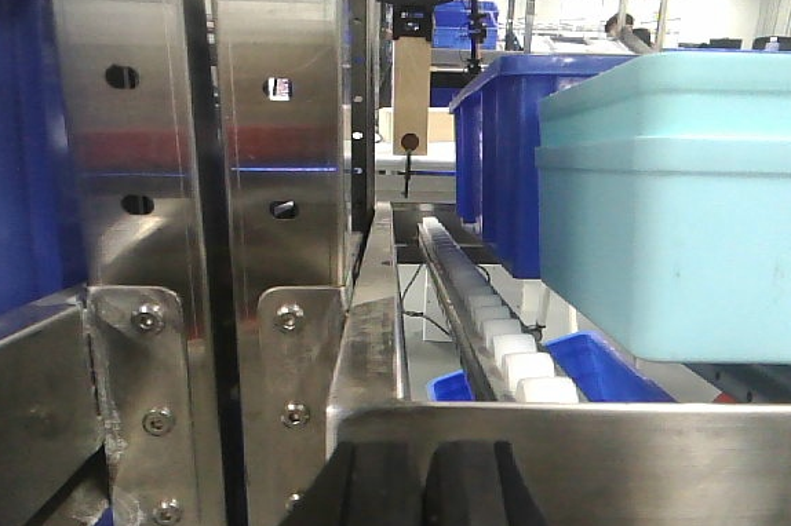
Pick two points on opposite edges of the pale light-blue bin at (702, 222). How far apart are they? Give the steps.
True span ≈ 13.3 cm
Opposite edges: (702, 54), (702, 361)
Span in pixels = 361 - 54 = 307 px
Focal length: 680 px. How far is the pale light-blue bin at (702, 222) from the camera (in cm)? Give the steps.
Distance = focal length * true span / span in pixels = 680 * 13.3 / 307 = 29.5 cm
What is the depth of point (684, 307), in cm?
29.8
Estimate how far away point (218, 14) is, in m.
0.260
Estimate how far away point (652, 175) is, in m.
0.294
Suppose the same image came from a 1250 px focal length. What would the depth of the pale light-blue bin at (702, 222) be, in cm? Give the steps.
Distance = focal length * true span / span in pixels = 1250 * 13.3 / 307 = 54.2 cm
